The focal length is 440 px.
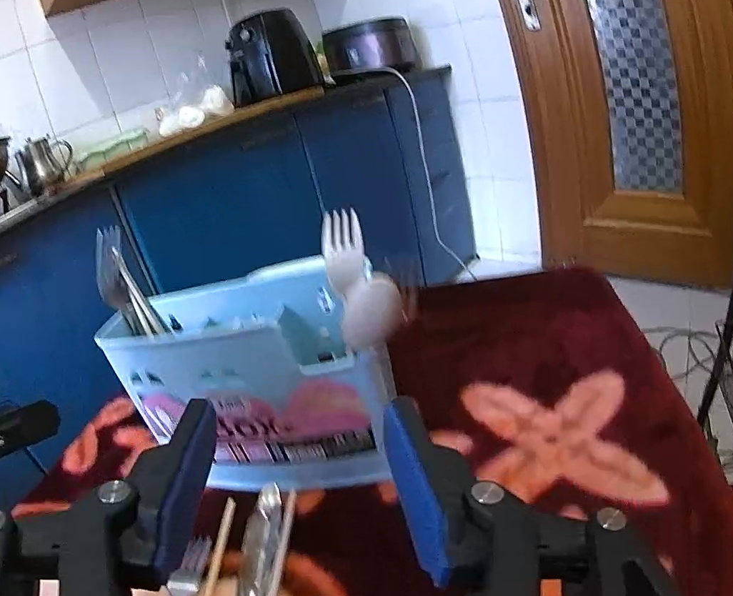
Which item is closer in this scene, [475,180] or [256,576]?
[256,576]

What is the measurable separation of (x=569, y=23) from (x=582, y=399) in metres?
1.283

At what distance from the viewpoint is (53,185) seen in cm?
86.4

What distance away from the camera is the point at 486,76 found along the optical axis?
1.377m

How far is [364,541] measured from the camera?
0.242 m

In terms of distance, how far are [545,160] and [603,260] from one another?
408mm

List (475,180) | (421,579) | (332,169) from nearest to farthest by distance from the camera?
1. (421,579)
2. (332,169)
3. (475,180)

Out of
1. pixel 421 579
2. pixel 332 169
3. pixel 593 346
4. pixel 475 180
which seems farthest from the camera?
pixel 475 180

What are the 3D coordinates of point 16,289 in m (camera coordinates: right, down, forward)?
(-0.569, -0.015, 0.551)

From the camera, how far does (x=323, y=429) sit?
0.890 ft

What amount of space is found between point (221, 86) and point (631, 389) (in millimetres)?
1179

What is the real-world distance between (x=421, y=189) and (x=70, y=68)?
1.166m

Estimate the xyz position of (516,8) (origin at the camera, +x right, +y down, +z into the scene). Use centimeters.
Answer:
(52.2, -91.6, 113.4)

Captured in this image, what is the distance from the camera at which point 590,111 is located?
118.7 cm

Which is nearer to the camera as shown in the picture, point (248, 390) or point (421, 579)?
point (421, 579)

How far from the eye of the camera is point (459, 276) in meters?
1.684

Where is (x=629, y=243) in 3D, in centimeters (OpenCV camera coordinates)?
(92.3, -18.4, 131.8)

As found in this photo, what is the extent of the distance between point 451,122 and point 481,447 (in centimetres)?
146.0

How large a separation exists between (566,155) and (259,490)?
141.5 cm

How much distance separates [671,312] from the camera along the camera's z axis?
1.184 meters

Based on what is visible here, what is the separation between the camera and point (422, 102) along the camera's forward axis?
4.483ft

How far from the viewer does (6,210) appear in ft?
2.290
